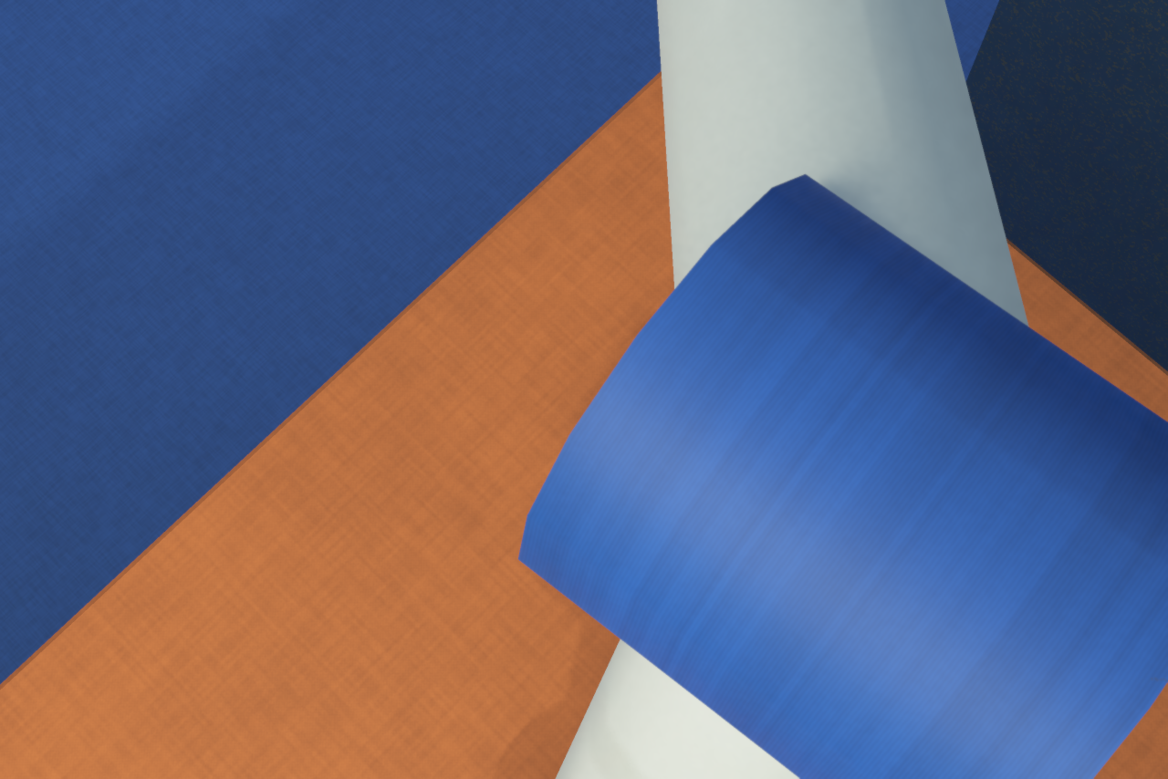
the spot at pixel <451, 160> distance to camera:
1221 millimeters
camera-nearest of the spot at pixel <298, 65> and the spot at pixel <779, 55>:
the spot at pixel <779, 55>
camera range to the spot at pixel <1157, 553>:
149 millimeters
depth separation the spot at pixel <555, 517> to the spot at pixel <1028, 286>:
334 millimeters
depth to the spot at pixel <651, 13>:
1256 millimeters
